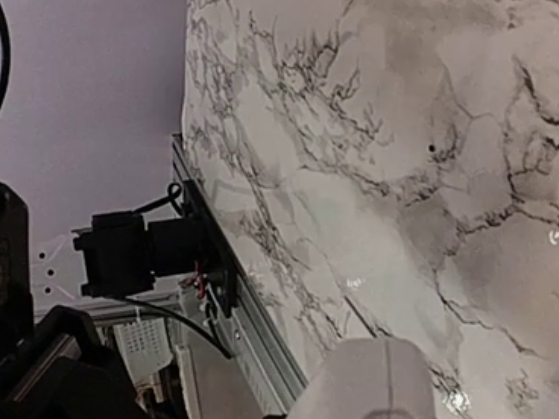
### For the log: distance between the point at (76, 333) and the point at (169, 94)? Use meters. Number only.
0.559

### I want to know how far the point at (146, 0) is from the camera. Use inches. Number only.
24.0

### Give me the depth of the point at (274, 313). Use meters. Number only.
0.414

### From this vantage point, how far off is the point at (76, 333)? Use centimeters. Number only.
17.1

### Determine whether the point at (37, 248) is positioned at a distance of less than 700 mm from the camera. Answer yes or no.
Yes

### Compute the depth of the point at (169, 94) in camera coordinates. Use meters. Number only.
0.688

